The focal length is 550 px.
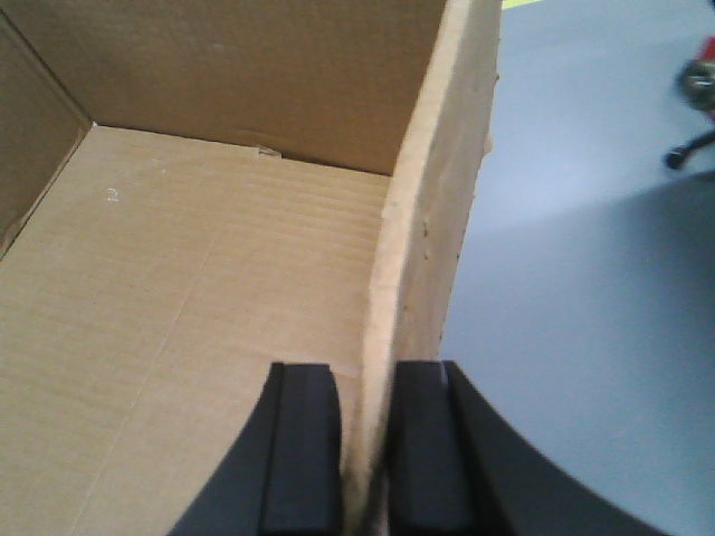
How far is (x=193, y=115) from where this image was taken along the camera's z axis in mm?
363

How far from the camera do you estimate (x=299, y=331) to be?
0.30 meters

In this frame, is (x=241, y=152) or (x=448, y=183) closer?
(x=448, y=183)

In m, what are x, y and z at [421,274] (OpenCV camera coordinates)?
(0.015, 0.006, 0.130)

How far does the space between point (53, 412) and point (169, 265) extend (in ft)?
0.33

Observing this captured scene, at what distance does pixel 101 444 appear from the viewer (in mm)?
283

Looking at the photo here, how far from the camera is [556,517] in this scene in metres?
0.07

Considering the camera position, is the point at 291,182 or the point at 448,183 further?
the point at 291,182

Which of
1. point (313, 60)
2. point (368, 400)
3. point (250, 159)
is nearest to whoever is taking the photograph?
point (368, 400)

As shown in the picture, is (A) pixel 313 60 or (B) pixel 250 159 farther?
(B) pixel 250 159

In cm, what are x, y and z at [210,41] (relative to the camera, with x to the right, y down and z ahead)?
(-7.8, -10.9, 29.2)

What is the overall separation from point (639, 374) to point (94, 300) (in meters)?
1.18

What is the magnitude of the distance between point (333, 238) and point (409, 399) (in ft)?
0.76

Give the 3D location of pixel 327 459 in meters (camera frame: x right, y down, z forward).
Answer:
(-0.004, 0.031, 0.081)

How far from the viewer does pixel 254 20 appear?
0.27 meters

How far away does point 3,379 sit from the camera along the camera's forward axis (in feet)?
1.03

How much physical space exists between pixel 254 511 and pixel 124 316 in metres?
0.28

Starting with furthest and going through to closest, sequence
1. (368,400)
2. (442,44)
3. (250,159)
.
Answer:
(250,159) > (442,44) > (368,400)

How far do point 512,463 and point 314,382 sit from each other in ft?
0.12

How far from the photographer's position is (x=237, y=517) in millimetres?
69

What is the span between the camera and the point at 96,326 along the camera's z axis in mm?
320

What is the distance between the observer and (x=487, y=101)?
207 mm

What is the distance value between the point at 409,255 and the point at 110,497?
0.24 meters
